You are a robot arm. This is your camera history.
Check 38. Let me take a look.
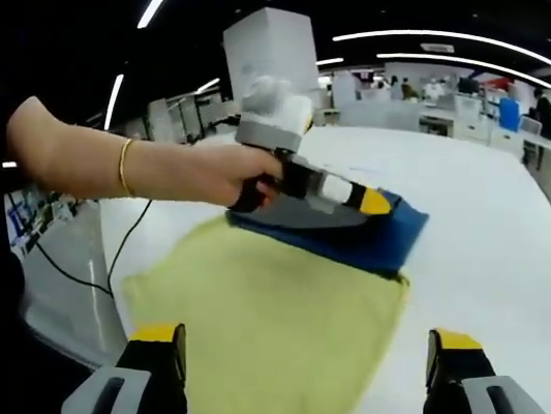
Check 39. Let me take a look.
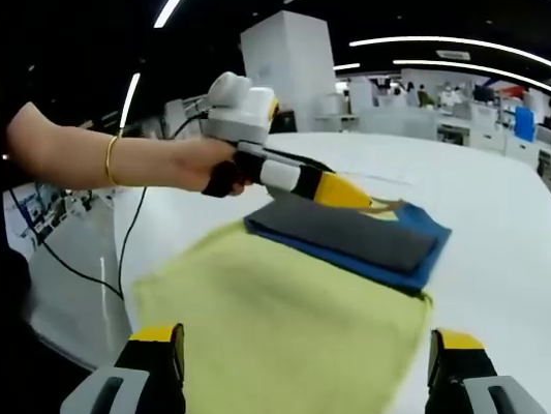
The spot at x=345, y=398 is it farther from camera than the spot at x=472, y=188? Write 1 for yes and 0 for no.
0
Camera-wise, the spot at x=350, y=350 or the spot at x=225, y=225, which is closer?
the spot at x=350, y=350
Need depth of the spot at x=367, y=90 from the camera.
about 86.1 in
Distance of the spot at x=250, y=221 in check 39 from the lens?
about 15.9 in
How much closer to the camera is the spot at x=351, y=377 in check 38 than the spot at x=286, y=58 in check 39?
102.3 in
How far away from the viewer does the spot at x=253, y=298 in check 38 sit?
about 9.3 in
